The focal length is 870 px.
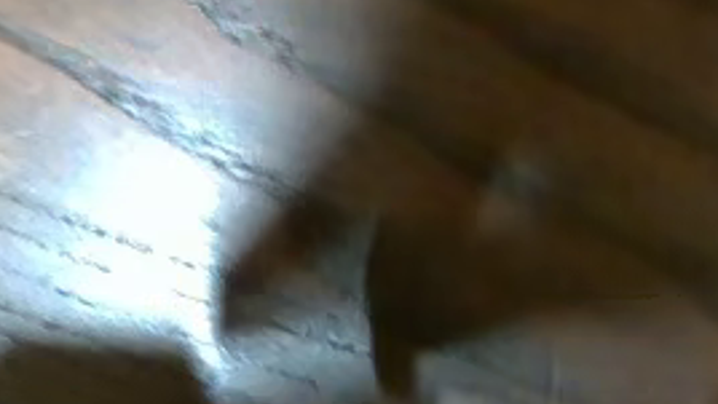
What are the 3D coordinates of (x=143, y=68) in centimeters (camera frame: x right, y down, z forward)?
(-2.5, -1.5, 9.7)

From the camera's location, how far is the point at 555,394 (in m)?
0.11

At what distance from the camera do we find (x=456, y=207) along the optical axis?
100 millimetres

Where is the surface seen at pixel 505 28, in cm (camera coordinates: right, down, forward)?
(1.5, -1.8, 9.2)

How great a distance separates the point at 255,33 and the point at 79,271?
39 mm

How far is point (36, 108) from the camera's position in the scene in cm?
10.1

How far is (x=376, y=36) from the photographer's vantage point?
0.308 feet

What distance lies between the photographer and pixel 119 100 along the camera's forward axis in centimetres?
9.9

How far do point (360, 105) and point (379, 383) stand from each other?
1.38 inches

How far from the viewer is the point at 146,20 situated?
95 mm

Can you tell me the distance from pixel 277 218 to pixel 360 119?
0.61 inches

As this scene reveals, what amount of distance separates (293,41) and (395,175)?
0.02m

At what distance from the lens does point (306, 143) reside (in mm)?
99

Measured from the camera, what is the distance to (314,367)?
0.358 feet

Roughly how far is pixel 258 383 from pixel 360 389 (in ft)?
0.04

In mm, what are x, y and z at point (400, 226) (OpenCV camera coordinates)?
(4, 3, 101)

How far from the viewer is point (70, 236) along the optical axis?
106 mm
